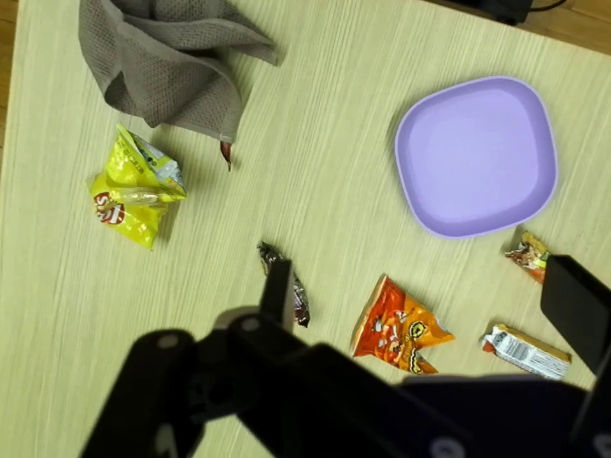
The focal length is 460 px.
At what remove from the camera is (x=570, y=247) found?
0.59 meters

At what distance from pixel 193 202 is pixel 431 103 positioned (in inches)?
13.06

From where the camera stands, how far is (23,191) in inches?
25.69

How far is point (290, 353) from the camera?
0.10 meters

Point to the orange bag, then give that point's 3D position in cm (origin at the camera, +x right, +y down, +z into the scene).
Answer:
[400, 327], at (12.2, 12.7, 59.0)

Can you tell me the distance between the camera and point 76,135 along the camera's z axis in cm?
62.4

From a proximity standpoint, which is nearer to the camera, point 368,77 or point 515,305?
point 368,77

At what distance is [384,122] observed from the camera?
1.887ft

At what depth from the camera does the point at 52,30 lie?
0.59 m

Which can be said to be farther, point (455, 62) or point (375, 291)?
point (375, 291)

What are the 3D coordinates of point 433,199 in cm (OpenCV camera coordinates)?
(16.6, -3.8, 59.1)

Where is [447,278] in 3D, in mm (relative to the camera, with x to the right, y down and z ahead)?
(191, 66, 617)

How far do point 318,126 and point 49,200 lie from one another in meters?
0.38

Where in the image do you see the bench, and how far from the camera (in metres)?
(314, 158), 0.596 metres

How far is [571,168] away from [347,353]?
1.256 ft

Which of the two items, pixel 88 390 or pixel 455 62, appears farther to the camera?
pixel 88 390

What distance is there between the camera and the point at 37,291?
68.9 centimetres

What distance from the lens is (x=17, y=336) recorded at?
0.71m

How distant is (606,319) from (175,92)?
525mm
